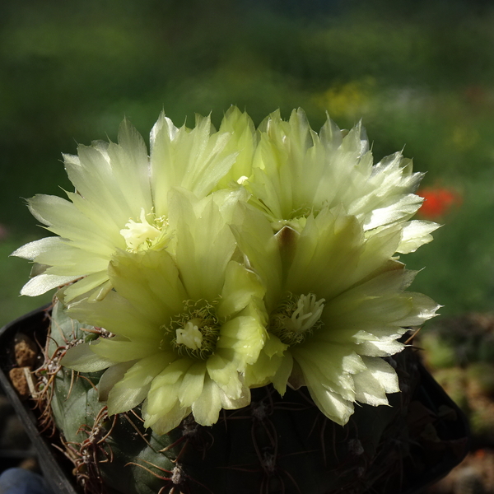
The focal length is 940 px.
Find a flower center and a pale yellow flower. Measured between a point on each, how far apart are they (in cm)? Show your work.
Flower center: at (296, 318), depth: about 18.6 cm
Pale yellow flower: at (121, 202), depth: about 20.0 cm
Gap across the image: about 4.3 cm
Depth gap = 20.0 - 18.6 = 1.4 cm
Straight-line distance = sqrt(gap across the image^2 + depth gap^2) = sqrt(4.3^2 + 1.4^2) = 4.5 cm
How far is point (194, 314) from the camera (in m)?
0.19
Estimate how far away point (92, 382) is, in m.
0.21
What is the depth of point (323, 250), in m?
0.19
